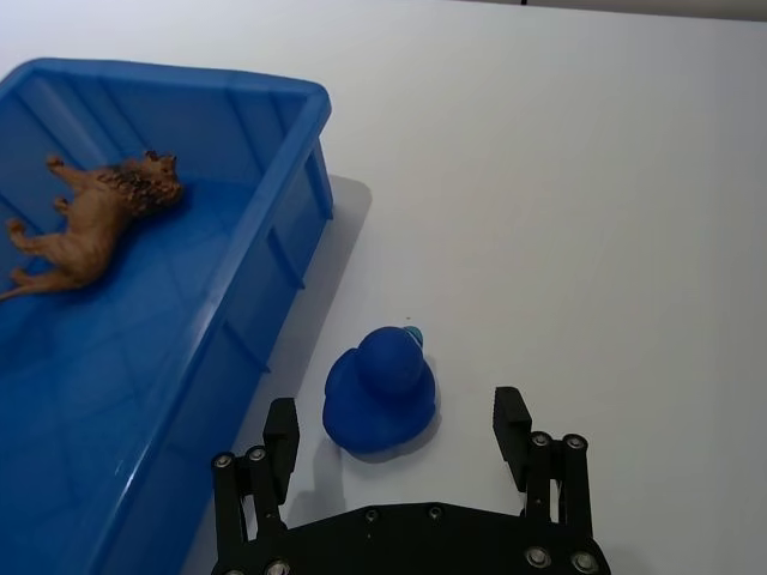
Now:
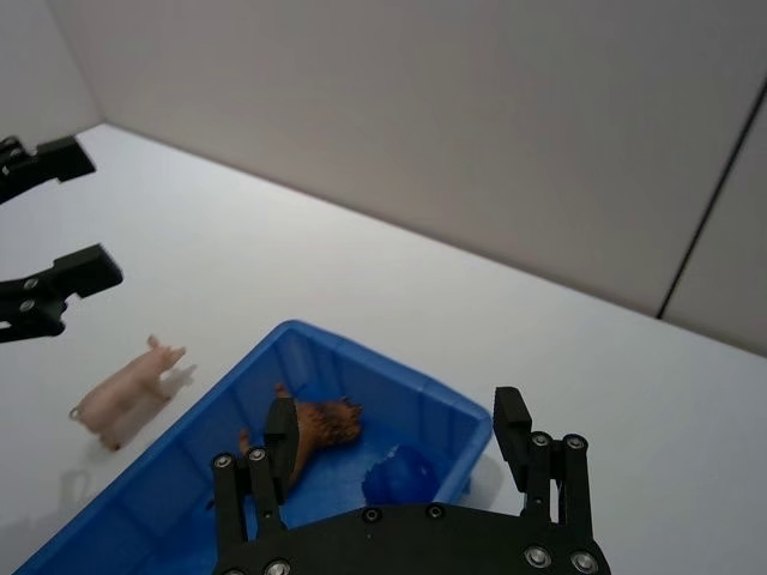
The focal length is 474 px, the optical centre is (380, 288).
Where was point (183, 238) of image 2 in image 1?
out of view
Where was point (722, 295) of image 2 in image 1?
out of view
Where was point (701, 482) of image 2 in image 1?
[584, 136]
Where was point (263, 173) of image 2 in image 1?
out of view
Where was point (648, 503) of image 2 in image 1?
[533, 171]
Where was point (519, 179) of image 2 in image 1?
out of view
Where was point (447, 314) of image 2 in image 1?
[275, 53]
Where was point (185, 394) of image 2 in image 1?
out of view
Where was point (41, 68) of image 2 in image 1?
out of view
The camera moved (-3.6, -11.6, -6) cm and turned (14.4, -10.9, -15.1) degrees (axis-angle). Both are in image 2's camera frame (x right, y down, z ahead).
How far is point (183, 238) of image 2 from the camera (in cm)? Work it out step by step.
In image 1: out of view, so can't triangulate
Depth ~ 58.2 cm
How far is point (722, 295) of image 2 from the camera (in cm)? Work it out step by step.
In image 1: out of view, so can't triangulate
Depth ~ 39.7 cm
